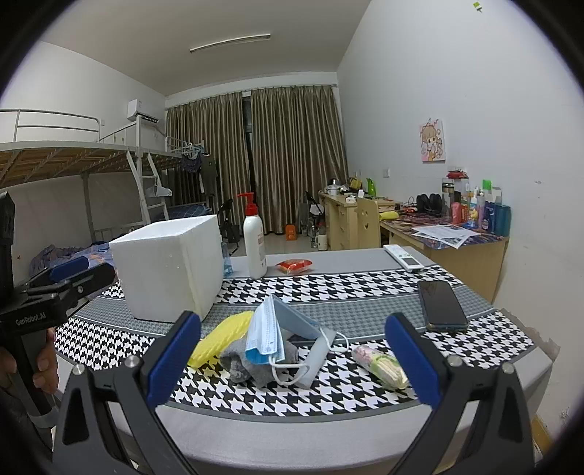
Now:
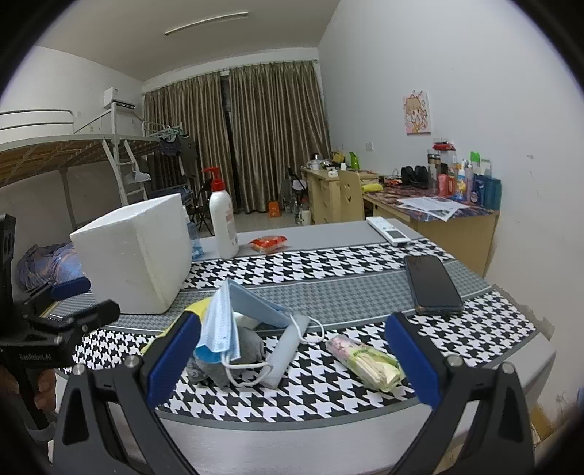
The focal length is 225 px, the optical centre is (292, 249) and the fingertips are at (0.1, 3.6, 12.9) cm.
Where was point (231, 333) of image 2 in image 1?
[277, 339]
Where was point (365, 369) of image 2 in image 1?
[386, 371]
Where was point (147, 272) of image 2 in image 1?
[188, 285]
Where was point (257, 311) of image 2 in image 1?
[294, 323]
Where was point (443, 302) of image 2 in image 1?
[451, 321]
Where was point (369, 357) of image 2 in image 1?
[389, 361]
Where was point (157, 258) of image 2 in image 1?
[198, 273]
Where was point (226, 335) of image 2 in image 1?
[272, 341]
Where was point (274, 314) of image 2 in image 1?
[308, 327]
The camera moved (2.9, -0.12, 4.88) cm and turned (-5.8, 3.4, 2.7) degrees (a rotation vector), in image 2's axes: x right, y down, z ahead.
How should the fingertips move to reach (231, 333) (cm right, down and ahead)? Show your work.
In image 1: (277, 339)
Lens distortion: too large to triangulate
Depth ~ 19.1 cm
Right of the camera ~ -5.6 cm
Down from the camera ~ 7.7 cm
Offset = (right, down, depth) - fingertips = (-5.6, 7.7, 19.1) - (0.1, 3.6, 12.9) = (-5.7, 4.1, 6.2) cm
Would the fingertips close on that exact spot? no
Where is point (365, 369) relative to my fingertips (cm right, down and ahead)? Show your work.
In image 1: (386, 371)
Lens distortion: too large to triangulate
Depth ~ 17.2 cm
Right of the camera ~ 6.6 cm
Down from the camera ~ 10.8 cm
Offset = (right, down, depth) - fingertips = (6.6, 10.8, 17.2) - (0.1, 3.6, 12.9) = (6.5, 7.2, 4.3) cm
Would the fingertips close on that exact spot? no
